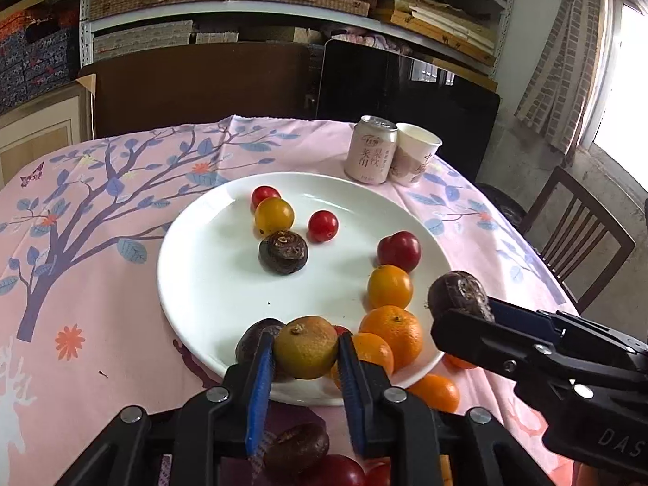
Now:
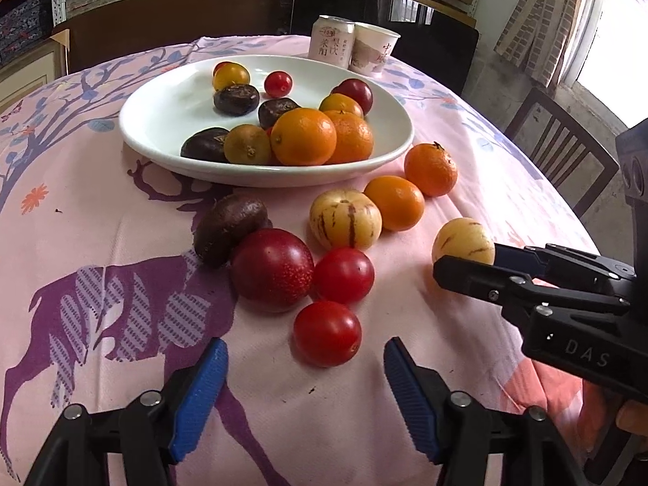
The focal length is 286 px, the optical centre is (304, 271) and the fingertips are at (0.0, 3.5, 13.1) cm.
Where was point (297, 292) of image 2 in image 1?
out of view
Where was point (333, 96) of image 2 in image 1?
[384, 269]
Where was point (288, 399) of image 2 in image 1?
out of view
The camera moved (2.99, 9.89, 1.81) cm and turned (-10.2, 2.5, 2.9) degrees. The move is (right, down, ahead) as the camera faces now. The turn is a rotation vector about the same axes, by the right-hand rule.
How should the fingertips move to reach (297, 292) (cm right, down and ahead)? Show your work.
Same point in image 1: out of view, so can't triangulate
Depth ≈ 12.4 cm
Right of the camera = (x − centre x) × depth / focal length = (297 − 304) × 12.4 / 286 = -0.3 cm
Down from the camera = (y − centre y) × depth / focal length = (292 − 271) × 12.4 / 286 = 0.9 cm
From the fingertips = (right, down, depth) − fingertips = (-0.3, 0.9, 12.4) − (0.0, 3.5, 13.1) = (-0.3, -2.6, -0.7) cm
Would the fingertips close on that exact spot? no
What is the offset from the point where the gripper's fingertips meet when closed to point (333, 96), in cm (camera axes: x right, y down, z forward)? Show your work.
Same point in image 1: (384, 269)
Lens distortion: too large to triangulate
Depth ≈ 19.9 cm
Right of the camera ≈ 2.3 cm
Down from the camera ≈ -14.2 cm
From the fingertips = (right, down, depth) − fingertips = (2.3, -14.2, 19.9) − (0.0, 3.5, 13.1) = (2.3, -17.7, 6.8) cm
Would the fingertips close on that exact spot? no
